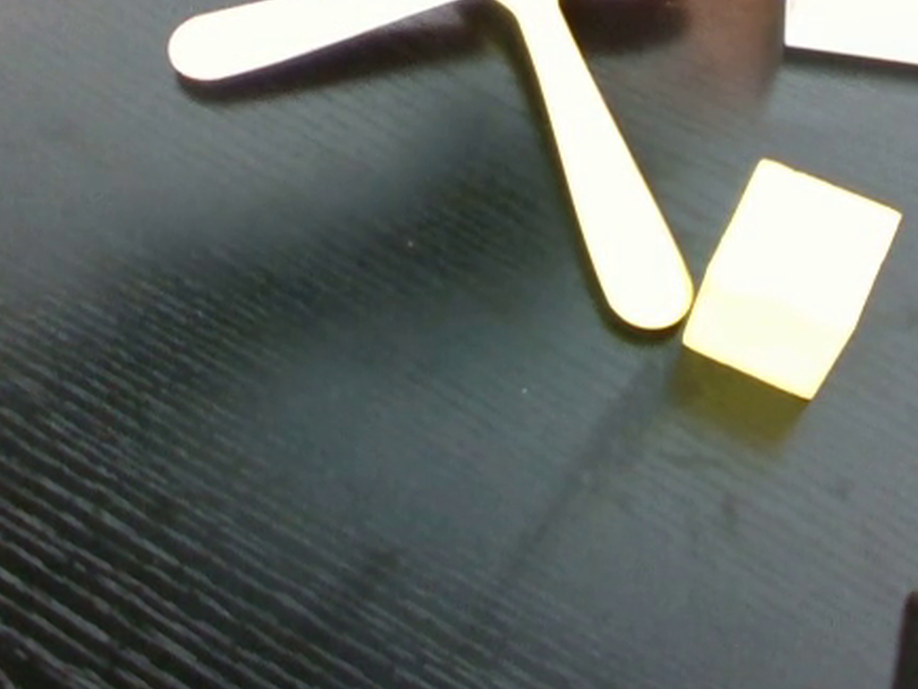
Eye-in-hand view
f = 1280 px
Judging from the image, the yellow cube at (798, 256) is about 49 mm long.
